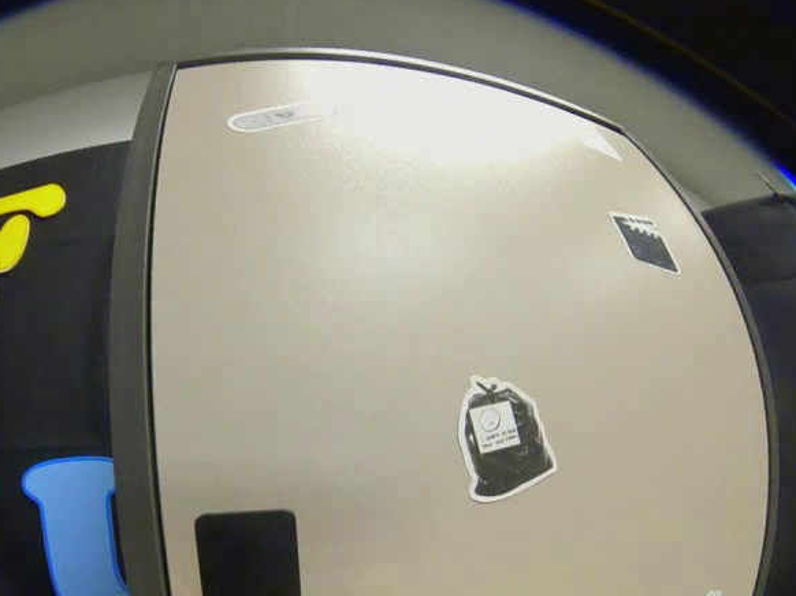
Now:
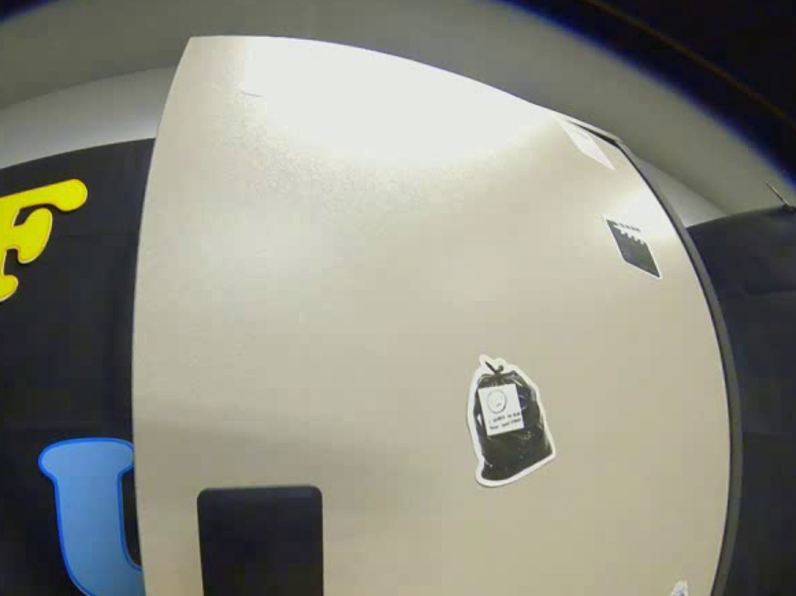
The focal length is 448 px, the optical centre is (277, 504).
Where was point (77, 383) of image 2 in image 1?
[57, 398]
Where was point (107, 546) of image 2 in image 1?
[97, 570]
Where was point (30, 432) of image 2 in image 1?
[12, 452]
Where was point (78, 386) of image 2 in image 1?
[59, 401]
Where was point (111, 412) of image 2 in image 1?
[93, 428]
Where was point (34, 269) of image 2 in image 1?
[11, 279]
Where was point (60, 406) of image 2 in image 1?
[42, 424]
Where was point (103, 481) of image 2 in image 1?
[89, 503]
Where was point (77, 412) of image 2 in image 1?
[58, 429]
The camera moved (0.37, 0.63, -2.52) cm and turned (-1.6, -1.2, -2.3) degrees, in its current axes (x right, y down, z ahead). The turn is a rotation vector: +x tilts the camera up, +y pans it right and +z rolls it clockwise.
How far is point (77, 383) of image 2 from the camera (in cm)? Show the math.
In image 1: (57, 398)
Lens distortion: too large to triangulate
Depth ≈ 57.2 cm
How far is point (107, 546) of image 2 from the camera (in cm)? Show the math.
In image 1: (97, 570)
Lens distortion: too large to triangulate
Depth ≈ 60.4 cm
